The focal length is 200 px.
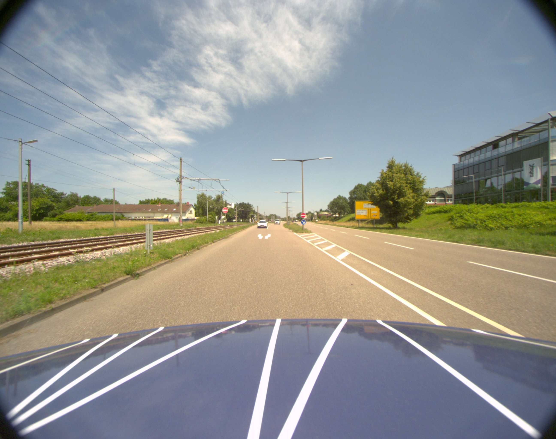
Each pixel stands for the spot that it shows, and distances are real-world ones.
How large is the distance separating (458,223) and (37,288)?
33.8m

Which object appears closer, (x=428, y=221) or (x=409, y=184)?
(x=409, y=184)

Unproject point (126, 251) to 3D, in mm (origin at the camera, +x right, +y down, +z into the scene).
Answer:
(-6864, 1341, 8799)

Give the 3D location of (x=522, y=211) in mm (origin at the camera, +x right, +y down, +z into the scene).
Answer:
(26704, -1144, 21422)

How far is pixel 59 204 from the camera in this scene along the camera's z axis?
71.7 m

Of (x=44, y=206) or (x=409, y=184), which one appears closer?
(x=409, y=184)

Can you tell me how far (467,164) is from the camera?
41.5m

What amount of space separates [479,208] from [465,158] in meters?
28.7

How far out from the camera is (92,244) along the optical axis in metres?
11.0

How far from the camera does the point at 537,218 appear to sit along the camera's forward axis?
18.0 m

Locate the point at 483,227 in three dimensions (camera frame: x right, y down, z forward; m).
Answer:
(22.20, 0.61, 21.20)

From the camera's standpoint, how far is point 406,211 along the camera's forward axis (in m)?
25.0

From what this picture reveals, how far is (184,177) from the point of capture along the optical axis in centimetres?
2465

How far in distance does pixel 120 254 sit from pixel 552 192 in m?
53.3

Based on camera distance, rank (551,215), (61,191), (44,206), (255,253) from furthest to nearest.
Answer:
(61,191)
(44,206)
(551,215)
(255,253)

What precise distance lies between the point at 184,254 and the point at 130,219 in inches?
2693

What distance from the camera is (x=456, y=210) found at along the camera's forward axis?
2917 cm

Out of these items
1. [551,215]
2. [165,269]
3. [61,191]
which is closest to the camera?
[165,269]

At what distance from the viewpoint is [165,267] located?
711 centimetres

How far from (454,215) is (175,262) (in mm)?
33821

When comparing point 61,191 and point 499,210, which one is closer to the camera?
point 499,210

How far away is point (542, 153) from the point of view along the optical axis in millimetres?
28671

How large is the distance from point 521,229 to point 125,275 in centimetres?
2897
